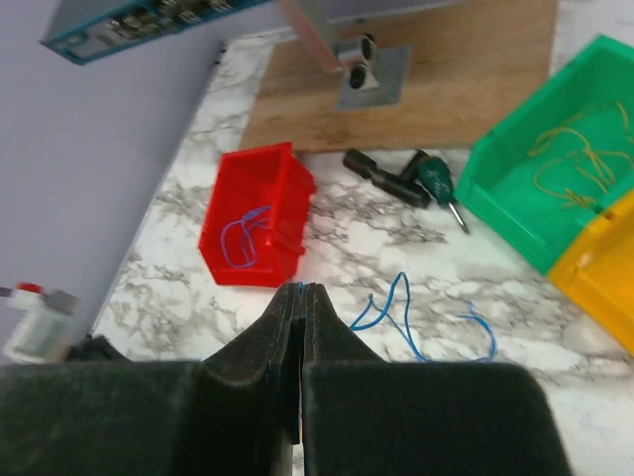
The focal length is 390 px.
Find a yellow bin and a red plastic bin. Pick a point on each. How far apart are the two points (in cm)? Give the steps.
Yellow bin: at (601, 272), depth ≈ 34.3 cm
Red plastic bin: at (264, 176), depth ≈ 57.2 cm
Offset across the image ≈ 35.4 cm
Depth offset = 57.2 - 34.3 = 22.9 cm
Distance = √(offset across the image² + depth offset²) = √(35.4² + 22.9²) = 42.2 cm
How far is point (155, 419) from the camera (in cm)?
3.1
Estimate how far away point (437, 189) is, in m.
0.43
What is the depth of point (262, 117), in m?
0.64
